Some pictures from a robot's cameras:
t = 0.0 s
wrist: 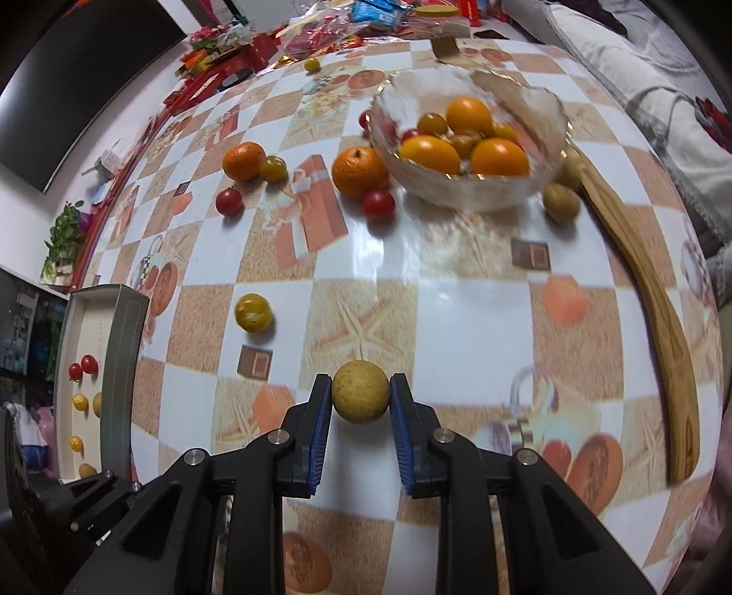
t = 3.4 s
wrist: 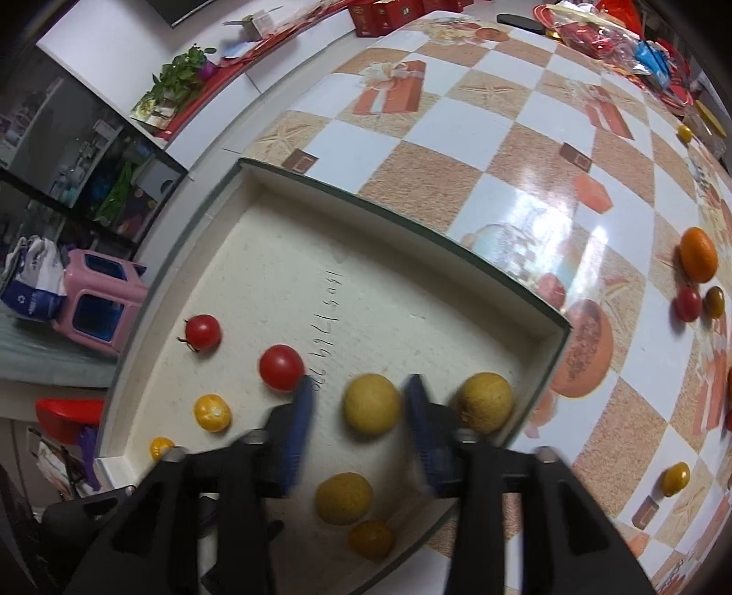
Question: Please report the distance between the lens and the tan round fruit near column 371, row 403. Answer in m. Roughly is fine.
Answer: The distance between the lens and the tan round fruit near column 371, row 403 is 0.11 m.

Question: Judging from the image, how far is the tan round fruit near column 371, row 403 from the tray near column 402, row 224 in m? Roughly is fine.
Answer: The estimated distance from the tray near column 402, row 224 to the tan round fruit near column 371, row 403 is 0.08 m.

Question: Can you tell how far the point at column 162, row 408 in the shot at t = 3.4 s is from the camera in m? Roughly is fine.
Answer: The point at column 162, row 408 in the shot at t = 3.4 s lies at roughly 0.17 m from the camera.

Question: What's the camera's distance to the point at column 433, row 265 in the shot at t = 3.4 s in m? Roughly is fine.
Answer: In camera coordinates, the point at column 433, row 265 in the shot at t = 3.4 s has a depth of 0.13 m.

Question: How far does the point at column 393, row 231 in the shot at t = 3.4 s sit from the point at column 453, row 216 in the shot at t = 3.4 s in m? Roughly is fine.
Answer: distance from the point at column 453, row 216 in the shot at t = 3.4 s to the point at column 393, row 231 in the shot at t = 3.4 s is roughly 0.05 m

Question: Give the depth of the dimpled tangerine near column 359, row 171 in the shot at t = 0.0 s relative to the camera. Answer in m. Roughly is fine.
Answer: The distance from the camera to the dimpled tangerine near column 359, row 171 in the shot at t = 0.0 s is 0.15 m.

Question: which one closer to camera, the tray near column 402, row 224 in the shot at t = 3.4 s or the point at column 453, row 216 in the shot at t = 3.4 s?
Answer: Between the tray near column 402, row 224 in the shot at t = 3.4 s and the point at column 453, row 216 in the shot at t = 3.4 s, the lens is nearest to the tray near column 402, row 224 in the shot at t = 3.4 s.

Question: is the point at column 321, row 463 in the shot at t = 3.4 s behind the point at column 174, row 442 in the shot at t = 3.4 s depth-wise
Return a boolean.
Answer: False

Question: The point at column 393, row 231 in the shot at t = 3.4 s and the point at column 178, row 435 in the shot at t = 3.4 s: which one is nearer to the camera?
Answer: The point at column 393, row 231 in the shot at t = 3.4 s and the point at column 178, row 435 in the shot at t = 3.4 s differ in depth, and the closer of them is the point at column 393, row 231 in the shot at t = 3.4 s.

